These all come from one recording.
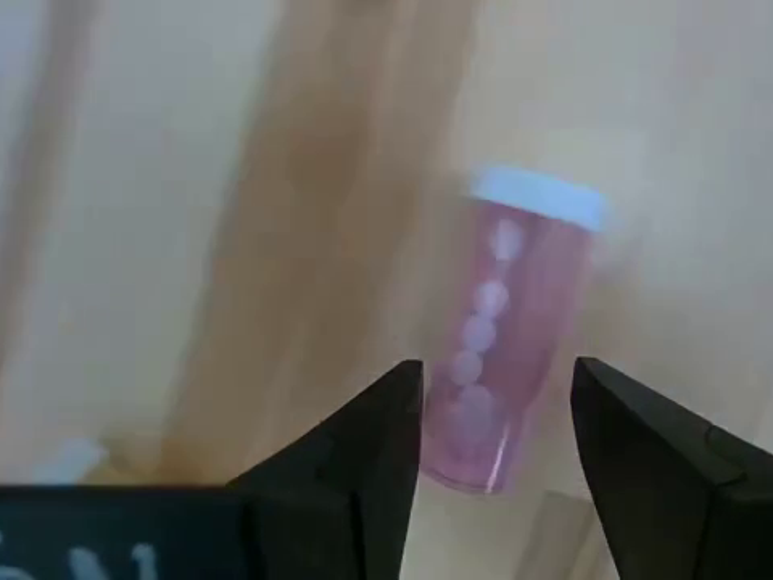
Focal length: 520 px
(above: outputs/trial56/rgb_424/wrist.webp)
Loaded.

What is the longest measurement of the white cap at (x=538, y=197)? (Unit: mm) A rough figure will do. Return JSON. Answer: {"answer_mm": 30}
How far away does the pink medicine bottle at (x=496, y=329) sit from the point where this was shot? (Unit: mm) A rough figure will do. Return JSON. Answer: {"answer_mm": 118}
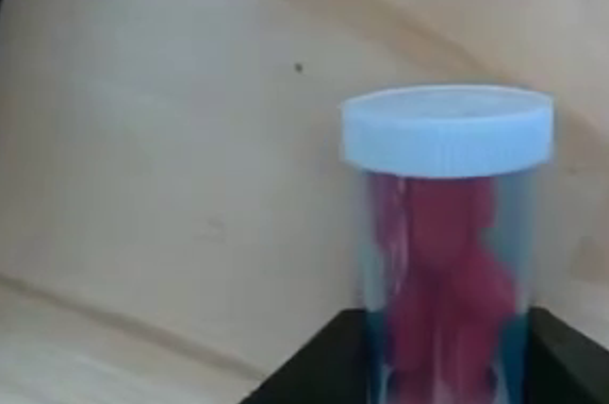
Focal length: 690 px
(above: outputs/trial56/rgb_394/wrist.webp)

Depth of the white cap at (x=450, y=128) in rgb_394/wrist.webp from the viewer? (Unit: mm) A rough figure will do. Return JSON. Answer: {"answer_mm": 83}
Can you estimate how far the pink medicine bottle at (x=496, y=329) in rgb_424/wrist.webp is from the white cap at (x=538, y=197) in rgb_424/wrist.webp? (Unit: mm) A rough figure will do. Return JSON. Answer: {"answer_mm": 31}
